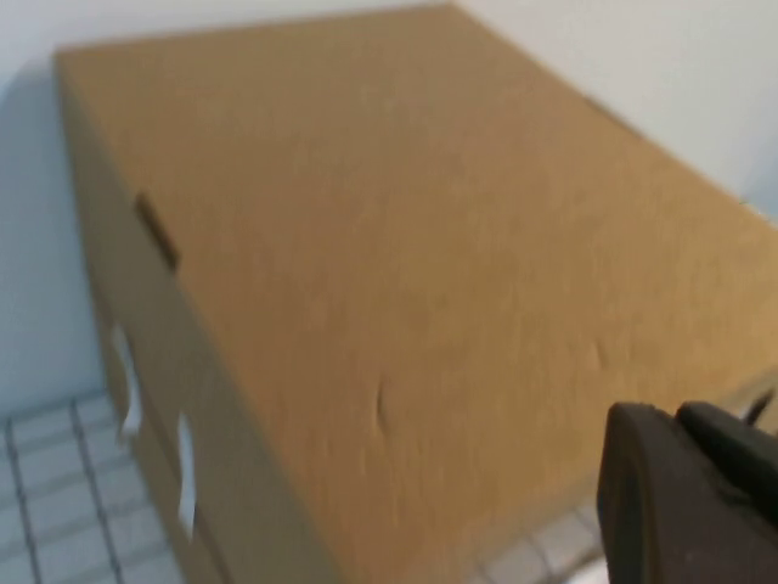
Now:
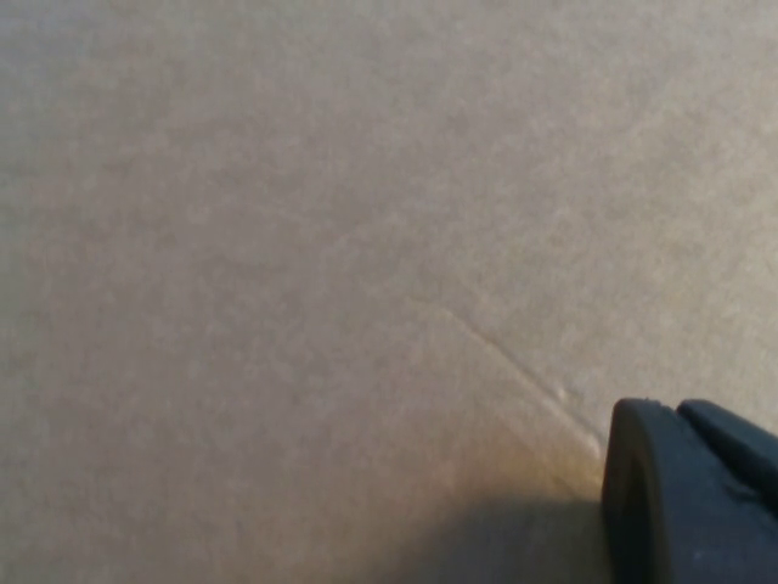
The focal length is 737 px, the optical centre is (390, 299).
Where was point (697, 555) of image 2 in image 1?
on the gripper
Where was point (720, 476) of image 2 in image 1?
on the gripper
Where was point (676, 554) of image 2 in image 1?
on the gripper
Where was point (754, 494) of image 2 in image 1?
on the gripper
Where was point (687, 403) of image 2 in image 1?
on the gripper
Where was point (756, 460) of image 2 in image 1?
on the gripper
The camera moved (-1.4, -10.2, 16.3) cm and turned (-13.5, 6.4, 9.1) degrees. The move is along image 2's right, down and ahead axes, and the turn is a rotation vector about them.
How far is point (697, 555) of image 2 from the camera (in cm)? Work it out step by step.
Same point in image 1: it moves with the camera, so can't triangulate
Estimated depth ≈ 7.6 cm
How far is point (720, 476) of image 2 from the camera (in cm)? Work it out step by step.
Same point in image 1: it moves with the camera, so can't triangulate
Estimated depth ≈ 9.2 cm
